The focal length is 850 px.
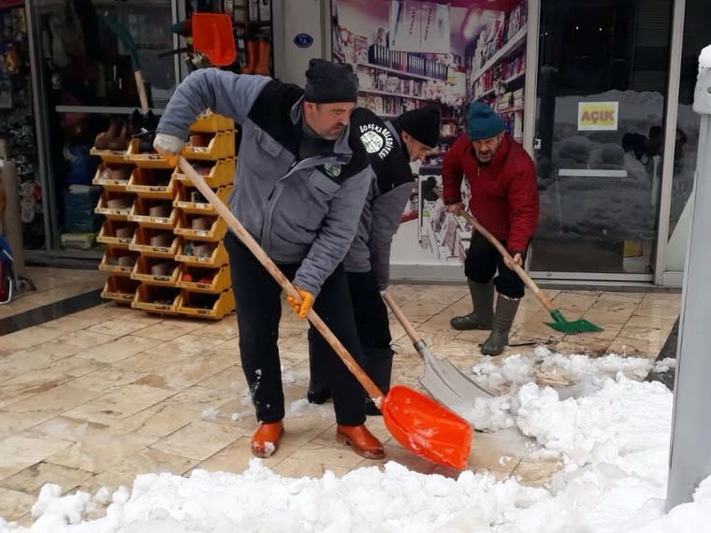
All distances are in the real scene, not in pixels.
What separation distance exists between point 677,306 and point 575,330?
4.85 feet

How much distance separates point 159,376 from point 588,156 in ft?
14.2

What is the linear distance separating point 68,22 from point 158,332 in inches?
144

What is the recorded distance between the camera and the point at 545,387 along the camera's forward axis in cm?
495

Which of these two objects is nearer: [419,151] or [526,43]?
[419,151]

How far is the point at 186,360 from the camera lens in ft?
18.5

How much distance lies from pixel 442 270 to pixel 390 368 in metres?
3.35

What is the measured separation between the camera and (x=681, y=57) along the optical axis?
7.19 metres

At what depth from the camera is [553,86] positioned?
7464mm

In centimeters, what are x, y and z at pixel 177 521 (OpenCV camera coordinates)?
(-65, 93, 314)

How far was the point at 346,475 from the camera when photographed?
367 cm

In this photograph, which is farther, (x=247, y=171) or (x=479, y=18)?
(x=479, y=18)

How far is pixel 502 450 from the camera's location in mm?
4206

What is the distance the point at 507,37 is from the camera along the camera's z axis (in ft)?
24.3

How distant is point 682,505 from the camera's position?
8.21 feet

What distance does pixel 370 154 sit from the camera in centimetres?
404

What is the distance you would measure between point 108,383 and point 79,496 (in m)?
1.62

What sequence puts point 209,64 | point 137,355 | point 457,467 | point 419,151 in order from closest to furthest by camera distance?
point 457,467 → point 419,151 → point 137,355 → point 209,64

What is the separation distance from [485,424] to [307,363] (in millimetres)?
1491

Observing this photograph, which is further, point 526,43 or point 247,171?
point 526,43

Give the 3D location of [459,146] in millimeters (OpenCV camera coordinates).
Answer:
(766, -882, 6233)

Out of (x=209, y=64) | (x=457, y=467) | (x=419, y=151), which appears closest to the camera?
(x=457, y=467)

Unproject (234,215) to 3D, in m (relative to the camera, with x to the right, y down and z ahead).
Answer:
(-0.57, -0.24, 4.10)
